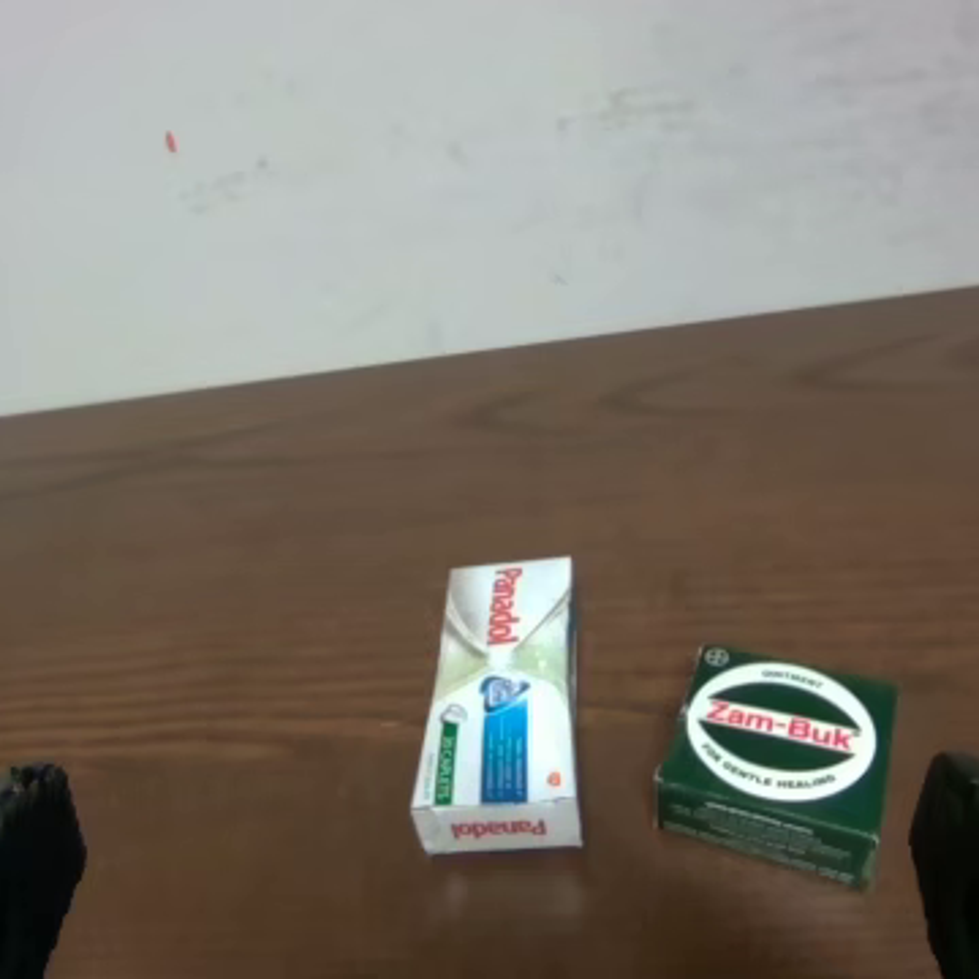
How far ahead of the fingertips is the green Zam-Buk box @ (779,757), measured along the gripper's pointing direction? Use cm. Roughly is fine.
13 cm
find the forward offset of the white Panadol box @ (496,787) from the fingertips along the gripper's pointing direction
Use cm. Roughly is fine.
13 cm
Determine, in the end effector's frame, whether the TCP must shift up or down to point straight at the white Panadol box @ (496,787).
Down
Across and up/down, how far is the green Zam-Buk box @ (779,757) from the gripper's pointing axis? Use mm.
Right by 92 mm and down by 115 mm
